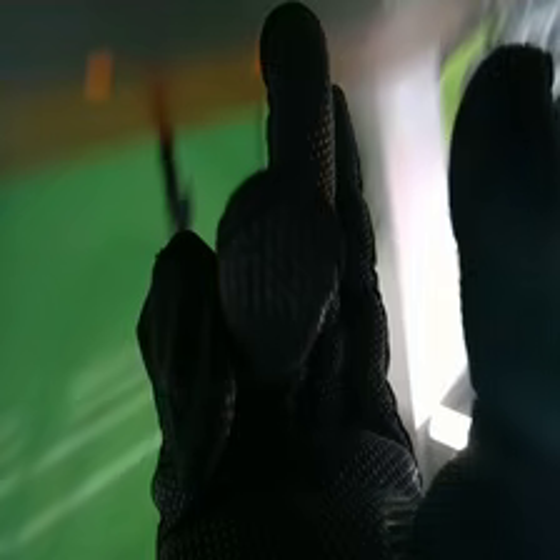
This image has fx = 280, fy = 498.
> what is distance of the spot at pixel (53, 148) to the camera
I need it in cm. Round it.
I'd estimate 28 cm.
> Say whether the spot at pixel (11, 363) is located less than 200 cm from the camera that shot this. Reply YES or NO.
YES
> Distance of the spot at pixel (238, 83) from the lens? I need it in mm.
I'd estimate 321 mm.
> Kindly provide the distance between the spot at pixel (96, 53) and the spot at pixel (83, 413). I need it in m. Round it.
Close to 0.99 m.
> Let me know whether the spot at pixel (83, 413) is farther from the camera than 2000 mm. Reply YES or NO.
NO
